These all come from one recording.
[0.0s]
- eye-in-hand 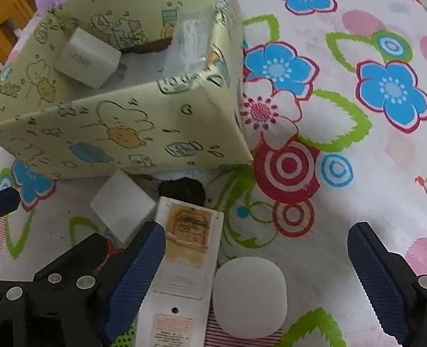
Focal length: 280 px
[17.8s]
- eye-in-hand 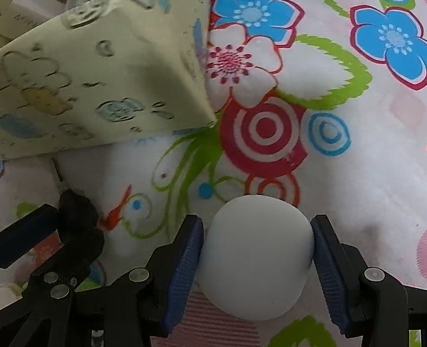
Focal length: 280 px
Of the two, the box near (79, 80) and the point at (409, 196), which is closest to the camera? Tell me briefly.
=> The box near (79, 80), it seems.
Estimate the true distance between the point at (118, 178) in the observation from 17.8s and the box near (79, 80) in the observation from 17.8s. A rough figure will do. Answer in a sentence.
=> I'd say 0.08 m.
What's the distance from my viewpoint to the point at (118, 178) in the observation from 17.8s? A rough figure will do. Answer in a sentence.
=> The depth is 0.16 m.
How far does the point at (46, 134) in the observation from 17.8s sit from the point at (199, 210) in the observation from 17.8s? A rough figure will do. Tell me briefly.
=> Close to 0.10 m.
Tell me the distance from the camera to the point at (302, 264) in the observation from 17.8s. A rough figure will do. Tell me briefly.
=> About 0.10 m.
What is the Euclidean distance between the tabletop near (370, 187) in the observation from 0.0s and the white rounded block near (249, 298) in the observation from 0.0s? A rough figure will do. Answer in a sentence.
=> It's about 0.12 m.
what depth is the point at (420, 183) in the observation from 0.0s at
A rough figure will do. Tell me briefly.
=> Around 0.17 m.
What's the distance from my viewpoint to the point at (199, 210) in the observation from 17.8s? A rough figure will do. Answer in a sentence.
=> I'd estimate 0.15 m.
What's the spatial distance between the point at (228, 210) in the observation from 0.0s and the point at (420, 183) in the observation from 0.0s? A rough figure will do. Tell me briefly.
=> 0.15 m or so.
